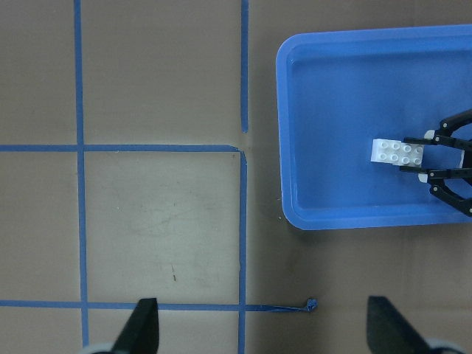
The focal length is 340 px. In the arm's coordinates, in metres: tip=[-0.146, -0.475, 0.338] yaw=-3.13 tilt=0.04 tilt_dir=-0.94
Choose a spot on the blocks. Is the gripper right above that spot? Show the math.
Blocks: at (398, 151)
Spot straight below the gripper: (252, 200)
Error right in the picture ~ 0.202 m
Error up in the picture ~ 0.072 m
Picture right, in the arm's axes = (cos(yaw), sin(yaw)) = (cos(-3.13), sin(-3.13)) = (-1.000, -0.012)
Picture up, in the arm's axes = (-sin(yaw), cos(yaw)) = (0.012, -1.000)
Move = error right * picture right + error up * picture up = 0.202 * (-1.000, -0.012) + 0.072 * (0.012, -1.000) = (-0.201, -0.074) m
Goal = tip + move = (-0.146, -0.475) + (-0.201, -0.074) = (-0.347, -0.549) m
Distance to move = sqrt((-0.201)**2 + (-0.074)**2) = 0.214 m
Lined up (within 0.02 m)? 0.214 >= 0.02, so no
